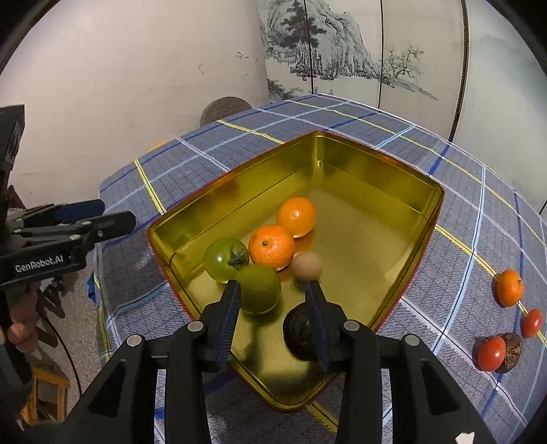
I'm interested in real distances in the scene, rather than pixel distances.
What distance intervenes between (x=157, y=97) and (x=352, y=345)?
1627 mm

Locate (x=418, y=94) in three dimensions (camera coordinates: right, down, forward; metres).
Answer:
(0.616, -0.582, 0.574)

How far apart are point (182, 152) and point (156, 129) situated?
1236mm

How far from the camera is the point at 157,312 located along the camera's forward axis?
0.155m

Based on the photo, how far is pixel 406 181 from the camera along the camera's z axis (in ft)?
0.624

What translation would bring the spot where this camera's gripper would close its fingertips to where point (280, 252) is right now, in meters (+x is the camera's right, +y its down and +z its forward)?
(0.005, -0.021, 0.026)

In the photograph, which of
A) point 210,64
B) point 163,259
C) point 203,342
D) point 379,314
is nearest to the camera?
point 203,342

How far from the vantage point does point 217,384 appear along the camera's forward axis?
11.6cm

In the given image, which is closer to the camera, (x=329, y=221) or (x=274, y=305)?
(x=274, y=305)

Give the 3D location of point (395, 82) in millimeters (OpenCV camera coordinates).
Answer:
(579, -704, 665)

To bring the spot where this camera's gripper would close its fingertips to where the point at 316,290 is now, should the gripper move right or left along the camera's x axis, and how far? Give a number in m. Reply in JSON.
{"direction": "right", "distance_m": 0.021}

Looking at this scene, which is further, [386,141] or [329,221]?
[386,141]

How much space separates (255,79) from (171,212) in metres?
1.739

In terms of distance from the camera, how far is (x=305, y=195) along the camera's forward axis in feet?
0.763

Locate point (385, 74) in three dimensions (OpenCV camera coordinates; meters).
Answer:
(0.557, -0.775, 0.698)

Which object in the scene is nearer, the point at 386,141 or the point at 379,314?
the point at 379,314

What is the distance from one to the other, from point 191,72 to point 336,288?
1.638 m

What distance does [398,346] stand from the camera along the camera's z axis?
0.211ft

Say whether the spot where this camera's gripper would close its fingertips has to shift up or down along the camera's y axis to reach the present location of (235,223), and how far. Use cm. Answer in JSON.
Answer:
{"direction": "up", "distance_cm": 4.6}

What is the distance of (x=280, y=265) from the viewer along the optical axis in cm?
15.8

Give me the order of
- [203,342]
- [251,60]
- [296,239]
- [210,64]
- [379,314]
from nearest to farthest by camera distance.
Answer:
[203,342], [379,314], [296,239], [210,64], [251,60]

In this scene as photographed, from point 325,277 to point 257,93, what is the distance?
178.6 cm

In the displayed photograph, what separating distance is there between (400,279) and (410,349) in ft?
0.372

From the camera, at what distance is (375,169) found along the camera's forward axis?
0.703 feet

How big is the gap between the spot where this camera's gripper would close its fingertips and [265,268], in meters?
0.017

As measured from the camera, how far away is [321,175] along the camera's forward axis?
0.254m

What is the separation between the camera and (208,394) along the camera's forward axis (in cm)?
11.1
